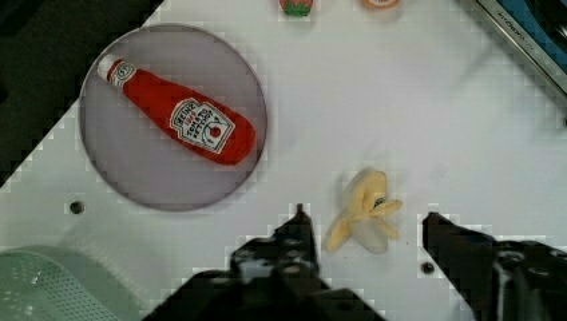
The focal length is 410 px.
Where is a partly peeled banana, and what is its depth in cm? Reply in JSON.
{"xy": [367, 211], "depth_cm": 55.3}
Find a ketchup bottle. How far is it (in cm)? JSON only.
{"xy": [178, 121], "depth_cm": 49.8}
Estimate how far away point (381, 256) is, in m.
0.561
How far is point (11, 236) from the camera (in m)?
0.555
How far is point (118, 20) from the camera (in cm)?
132.3
